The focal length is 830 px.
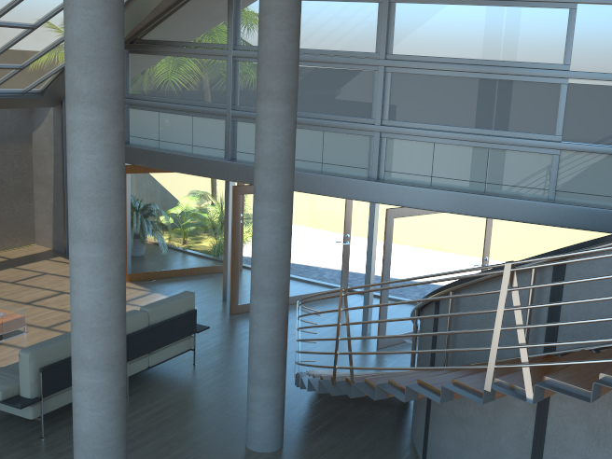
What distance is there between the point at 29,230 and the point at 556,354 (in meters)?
12.7

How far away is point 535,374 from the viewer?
5.07 m

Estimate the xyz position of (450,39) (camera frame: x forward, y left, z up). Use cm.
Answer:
(1076, -188, 247)

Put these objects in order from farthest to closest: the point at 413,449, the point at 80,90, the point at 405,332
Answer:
1. the point at 405,332
2. the point at 413,449
3. the point at 80,90

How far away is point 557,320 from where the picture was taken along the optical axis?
19.7 feet

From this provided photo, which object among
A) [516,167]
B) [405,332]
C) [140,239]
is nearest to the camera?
[516,167]

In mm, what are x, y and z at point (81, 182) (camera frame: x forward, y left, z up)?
(5673, 1495, 312)

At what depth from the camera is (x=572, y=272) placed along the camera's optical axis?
231 inches

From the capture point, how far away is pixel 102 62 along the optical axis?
5528 mm

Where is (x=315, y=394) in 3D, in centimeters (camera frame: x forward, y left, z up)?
(974, -12, -195)

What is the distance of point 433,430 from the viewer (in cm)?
778

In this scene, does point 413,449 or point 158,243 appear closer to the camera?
point 413,449

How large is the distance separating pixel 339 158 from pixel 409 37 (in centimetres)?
195

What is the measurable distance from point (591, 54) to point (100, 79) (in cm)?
668

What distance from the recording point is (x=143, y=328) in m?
9.58

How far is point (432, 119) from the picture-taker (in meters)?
11.0

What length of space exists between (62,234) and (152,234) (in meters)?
2.58

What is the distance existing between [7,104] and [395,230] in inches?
284

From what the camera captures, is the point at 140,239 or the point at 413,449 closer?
the point at 413,449

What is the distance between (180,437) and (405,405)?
2626 millimetres

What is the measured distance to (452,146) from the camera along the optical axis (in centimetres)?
1096

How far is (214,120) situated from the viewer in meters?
13.0

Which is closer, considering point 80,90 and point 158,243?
point 80,90
